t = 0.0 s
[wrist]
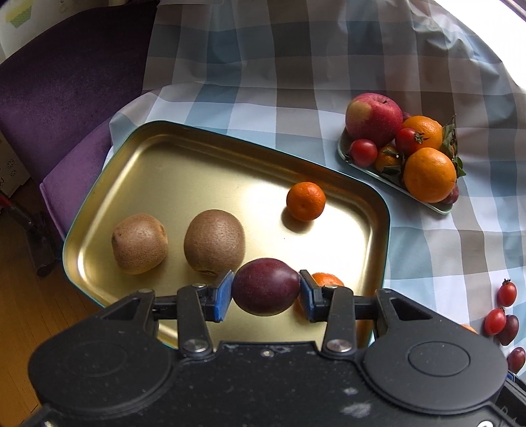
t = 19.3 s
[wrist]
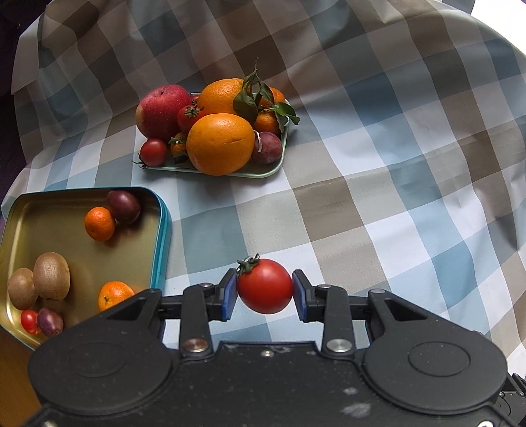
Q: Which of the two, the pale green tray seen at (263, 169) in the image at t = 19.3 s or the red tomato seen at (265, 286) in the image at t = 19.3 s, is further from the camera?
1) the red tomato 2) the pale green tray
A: 2)
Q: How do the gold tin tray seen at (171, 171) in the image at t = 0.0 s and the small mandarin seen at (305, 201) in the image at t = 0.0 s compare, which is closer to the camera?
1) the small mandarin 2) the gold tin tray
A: 1)
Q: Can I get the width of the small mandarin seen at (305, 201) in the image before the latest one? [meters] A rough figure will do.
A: 0.04 m.
